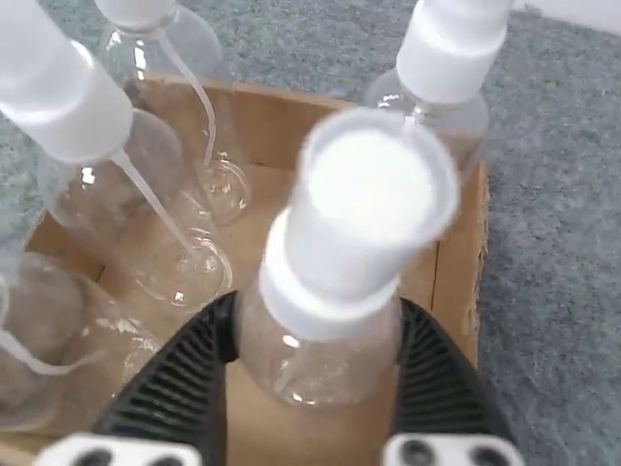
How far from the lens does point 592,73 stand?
0.28 meters

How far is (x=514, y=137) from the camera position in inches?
9.87

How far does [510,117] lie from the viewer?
25.7 centimetres

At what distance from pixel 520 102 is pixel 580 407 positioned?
17.1cm

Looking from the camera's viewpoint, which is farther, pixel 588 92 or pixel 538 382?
pixel 588 92

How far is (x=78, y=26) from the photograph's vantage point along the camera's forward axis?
30.9cm

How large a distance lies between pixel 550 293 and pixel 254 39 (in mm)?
233

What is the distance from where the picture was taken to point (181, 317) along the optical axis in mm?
210

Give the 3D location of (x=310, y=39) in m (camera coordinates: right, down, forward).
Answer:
(-0.006, -0.127, 0.286)

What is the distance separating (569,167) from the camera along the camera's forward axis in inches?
9.52

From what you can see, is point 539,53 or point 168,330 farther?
point 539,53

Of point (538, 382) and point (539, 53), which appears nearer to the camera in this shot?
point (538, 382)

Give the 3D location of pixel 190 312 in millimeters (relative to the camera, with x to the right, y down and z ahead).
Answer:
(-62, 37, 211)

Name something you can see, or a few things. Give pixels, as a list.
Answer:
- cardboard box (468, 244)
- capped bottle (349, 223)

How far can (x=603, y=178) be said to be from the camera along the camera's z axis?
23.9 centimetres

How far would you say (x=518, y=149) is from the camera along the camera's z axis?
0.811ft

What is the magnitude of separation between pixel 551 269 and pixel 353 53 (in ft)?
0.57

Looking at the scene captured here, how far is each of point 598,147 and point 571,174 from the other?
0.090 feet
